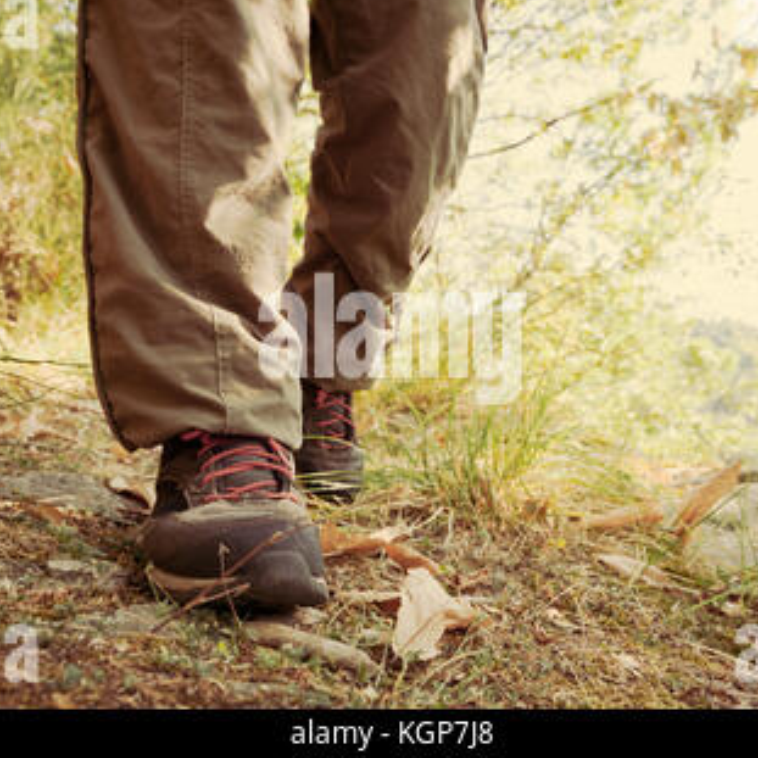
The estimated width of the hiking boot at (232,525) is 11.8 cm.
